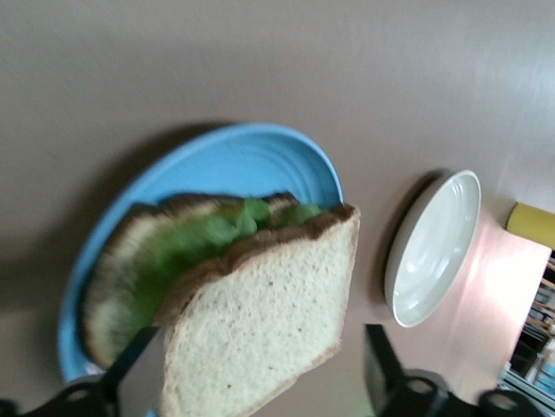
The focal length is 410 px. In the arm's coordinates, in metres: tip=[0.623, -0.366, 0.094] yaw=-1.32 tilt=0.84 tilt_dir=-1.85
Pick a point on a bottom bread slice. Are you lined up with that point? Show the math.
Bottom bread slice: pixel (107, 287)
Where the gripper would land if lowered vertically: (210, 295)
Error right in the image ~ -0.033 m
Error up in the image ~ 0.001 m
Image right, in the arm's axes = (cos(yaw), sin(yaw)) = (cos(-1.32), sin(-1.32)) = (0.248, -0.969)
Image up, in the arm's axes = (-sin(yaw), cos(yaw)) = (0.969, 0.248)
Move = error right * image right + error up * image up = -0.033 * (0.248, -0.969) + 0.001 * (0.969, 0.248) = (-0.007, 0.032) m
Target = tip + move = (0.623, -0.366) + (-0.007, 0.032) = (0.616, -0.334) m
Length of the move = sqrt((-0.007)**2 + 0.032**2) = 0.033 m
Lined up (within 0.02 m)? 0.033 >= 0.02, so no
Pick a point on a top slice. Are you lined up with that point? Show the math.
Top slice: pixel (266, 320)
Where the gripper would land if lowered vertically: (210, 295)
Error right in the image ~ 0.029 m
Error up in the image ~ -0.035 m
Image right, in the arm's axes = (cos(yaw), sin(yaw)) = (cos(-1.32), sin(-1.32)) = (0.248, -0.969)
Image up, in the arm's axes = (-sin(yaw), cos(yaw)) = (0.969, 0.248)
Move = error right * image right + error up * image up = 0.029 * (0.248, -0.969) + (-0.035) * (0.969, 0.248) = (-0.027, -0.037) m
Target = tip + move = (0.623, -0.366) + (-0.027, -0.037) = (0.596, -0.403) m
Length of the move = sqrt((-0.027)**2 + (-0.037)**2) = 0.046 m
Lined up (within 0.02 m)? 0.046 >= 0.02, so no
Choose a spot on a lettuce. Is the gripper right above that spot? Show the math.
Lettuce: pixel (202, 244)
Where the gripper would land if lowered vertically: (210, 295)
Error right in the image ~ 0.017 m
Error up in the image ~ 0.005 m
Image right, in the arm's axes = (cos(yaw), sin(yaw)) = (cos(-1.32), sin(-1.32)) = (0.248, -0.969)
Image up, in the arm's axes = (-sin(yaw), cos(yaw)) = (0.969, 0.248)
Move = error right * image right + error up * image up = 0.017 * (0.248, -0.969) + 0.005 * (0.969, 0.248) = (0.009, -0.015) m
Target = tip + move = (0.623, -0.366) + (0.009, -0.015) = (0.632, -0.381) m
Length of the move = sqrt(0.009**2 + (-0.015)**2) = 0.017 m
Lined up (within 0.02 m)? 0.017 < 0.02, so yes
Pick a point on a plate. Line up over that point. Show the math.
Plate: pixel (245, 154)
Where the gripper would land if lowered vertically: (210, 295)
Error right in the image ~ 0.068 m
Error up in the image ~ 0.032 m
Image right, in the arm's axes = (cos(yaw), sin(yaw)) = (cos(-1.32), sin(-1.32)) = (0.248, -0.969)
Image up, in the arm's axes = (-sin(yaw), cos(yaw)) = (0.969, 0.248)
Move = error right * image right + error up * image up = 0.068 * (0.248, -0.969) + 0.032 * (0.969, 0.248) = (0.048, -0.058) m
Target = tip + move = (0.623, -0.366) + (0.048, -0.058) = (0.671, -0.424) m
Length of the move = sqrt(0.048**2 + (-0.058)**2) = 0.075 m
Lined up already (within 0.02 m)? 0.075 >= 0.02, so no
